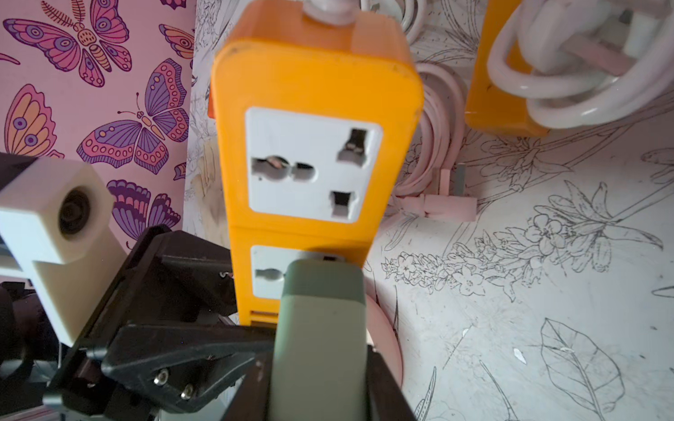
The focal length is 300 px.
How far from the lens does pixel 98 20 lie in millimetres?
603

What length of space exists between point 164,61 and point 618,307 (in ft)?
2.839

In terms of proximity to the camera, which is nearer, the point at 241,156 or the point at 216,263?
the point at 241,156

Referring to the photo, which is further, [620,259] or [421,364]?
[421,364]

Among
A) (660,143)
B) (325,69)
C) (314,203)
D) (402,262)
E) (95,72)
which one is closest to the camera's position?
(325,69)

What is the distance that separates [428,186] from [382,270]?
0.273 ft

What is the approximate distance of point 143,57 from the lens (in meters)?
0.668

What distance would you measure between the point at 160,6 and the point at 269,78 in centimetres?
84.8

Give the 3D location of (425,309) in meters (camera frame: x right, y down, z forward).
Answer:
(0.070, 0.073, 0.251)

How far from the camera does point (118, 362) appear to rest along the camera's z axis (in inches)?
5.46

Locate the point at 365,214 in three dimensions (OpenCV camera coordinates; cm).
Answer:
(0.8, 0.1, 9.5)

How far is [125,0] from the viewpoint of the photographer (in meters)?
0.630

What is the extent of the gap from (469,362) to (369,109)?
0.214 metres

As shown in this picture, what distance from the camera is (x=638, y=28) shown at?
104 millimetres

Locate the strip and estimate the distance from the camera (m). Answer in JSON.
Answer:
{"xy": [312, 158], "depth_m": 0.081}

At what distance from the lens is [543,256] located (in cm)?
19.5

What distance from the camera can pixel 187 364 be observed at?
6.38 inches

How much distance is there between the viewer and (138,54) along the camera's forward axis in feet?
2.171

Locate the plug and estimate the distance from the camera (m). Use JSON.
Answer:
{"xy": [320, 346], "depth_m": 0.083}
